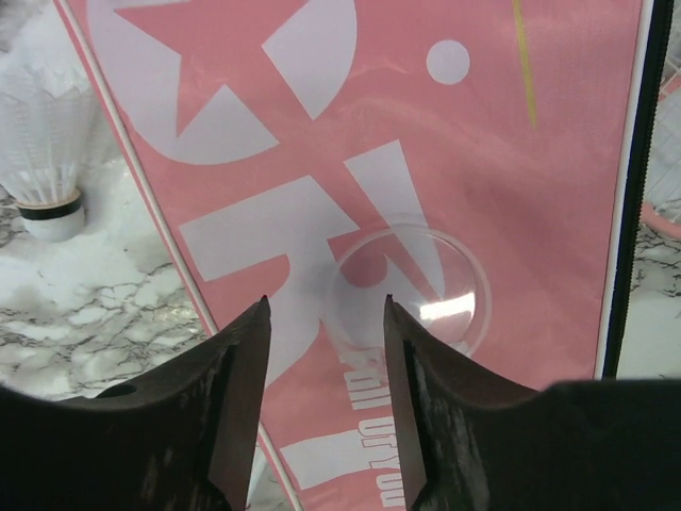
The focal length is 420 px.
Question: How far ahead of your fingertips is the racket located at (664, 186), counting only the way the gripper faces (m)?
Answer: roughly 0.068 meters

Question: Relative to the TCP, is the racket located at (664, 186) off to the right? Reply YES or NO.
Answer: YES

